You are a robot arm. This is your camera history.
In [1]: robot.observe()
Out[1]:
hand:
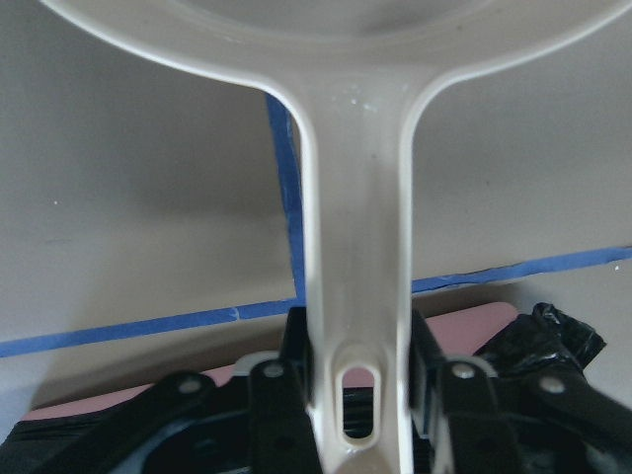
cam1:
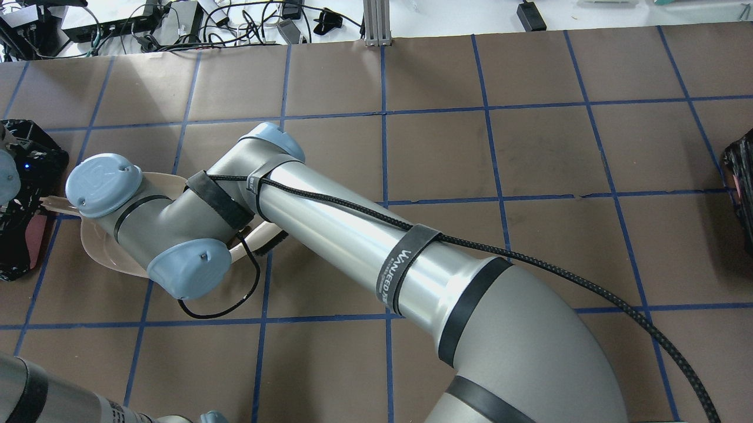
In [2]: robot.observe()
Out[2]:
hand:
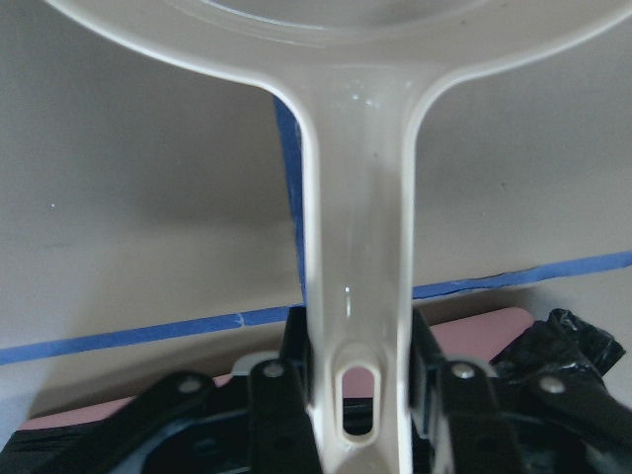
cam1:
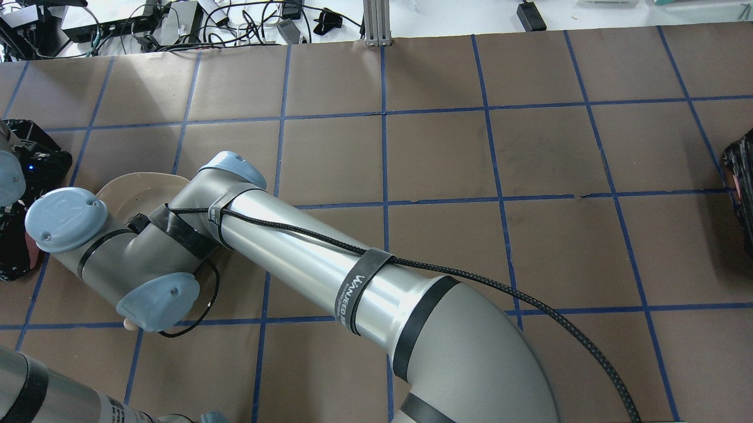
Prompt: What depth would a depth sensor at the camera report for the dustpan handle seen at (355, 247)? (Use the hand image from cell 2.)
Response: around 0.135 metres

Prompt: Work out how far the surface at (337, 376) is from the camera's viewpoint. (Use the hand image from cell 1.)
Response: around 0.138 metres

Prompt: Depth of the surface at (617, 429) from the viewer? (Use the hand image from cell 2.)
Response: around 0.090 metres

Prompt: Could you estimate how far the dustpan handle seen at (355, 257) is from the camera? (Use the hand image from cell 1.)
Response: around 0.134 metres

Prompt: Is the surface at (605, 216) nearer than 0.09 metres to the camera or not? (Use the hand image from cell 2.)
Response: no

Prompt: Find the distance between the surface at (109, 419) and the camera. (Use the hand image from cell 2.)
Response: around 0.091 metres

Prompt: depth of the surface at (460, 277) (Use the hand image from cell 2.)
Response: around 0.233 metres

